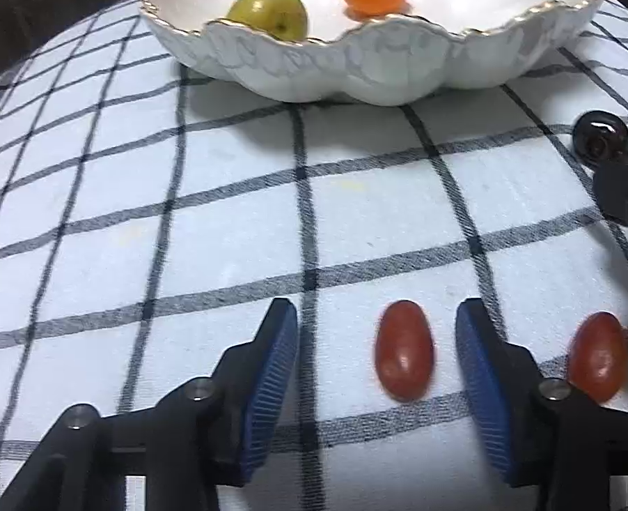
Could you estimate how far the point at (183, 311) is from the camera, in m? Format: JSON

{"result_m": 0.151}

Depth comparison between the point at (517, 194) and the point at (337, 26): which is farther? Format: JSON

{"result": "point at (337, 26)"}

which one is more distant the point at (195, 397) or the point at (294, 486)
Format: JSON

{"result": "point at (294, 486)"}

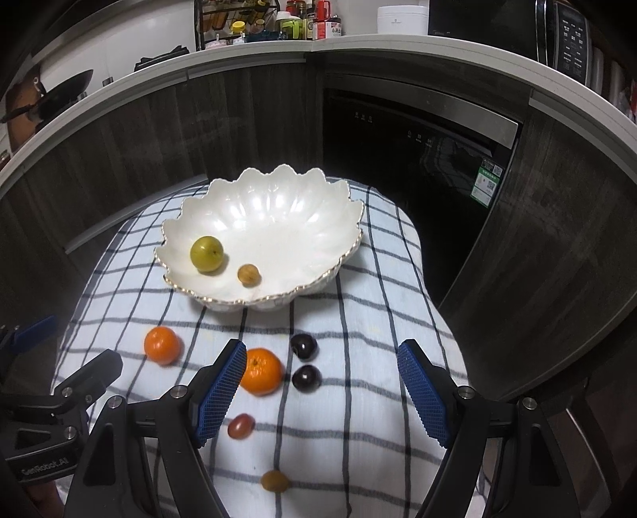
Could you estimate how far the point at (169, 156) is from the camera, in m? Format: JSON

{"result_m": 0.551}

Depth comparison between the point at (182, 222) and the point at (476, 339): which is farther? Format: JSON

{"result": "point at (476, 339)"}

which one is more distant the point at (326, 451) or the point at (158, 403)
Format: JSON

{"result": "point at (326, 451)"}

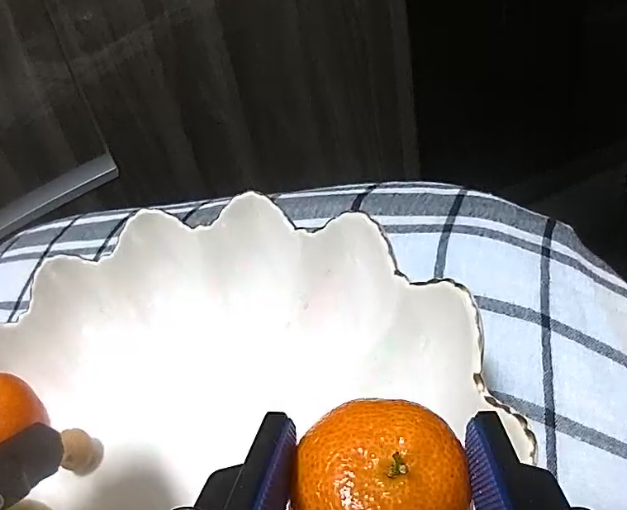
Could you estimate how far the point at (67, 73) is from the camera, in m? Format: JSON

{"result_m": 0.507}

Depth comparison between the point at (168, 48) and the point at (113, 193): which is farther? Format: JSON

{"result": "point at (113, 193)"}

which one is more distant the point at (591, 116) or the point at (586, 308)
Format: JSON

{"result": "point at (591, 116)"}

